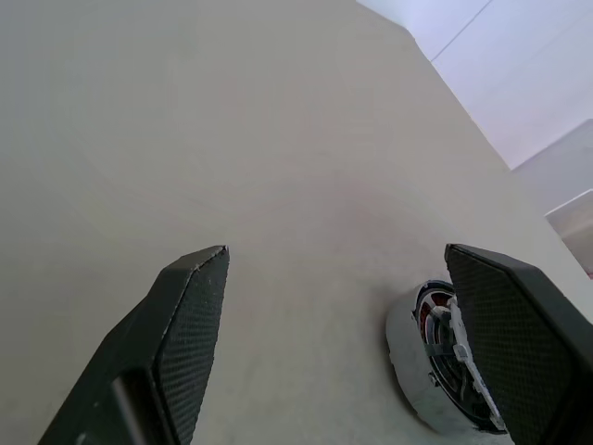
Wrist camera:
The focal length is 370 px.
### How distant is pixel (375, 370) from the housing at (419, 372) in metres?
approximately 0.021 meters

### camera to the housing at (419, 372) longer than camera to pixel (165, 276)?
yes

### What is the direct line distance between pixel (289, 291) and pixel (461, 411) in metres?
approximately 0.097 meters

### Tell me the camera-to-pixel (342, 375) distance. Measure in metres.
approximately 0.171 meters

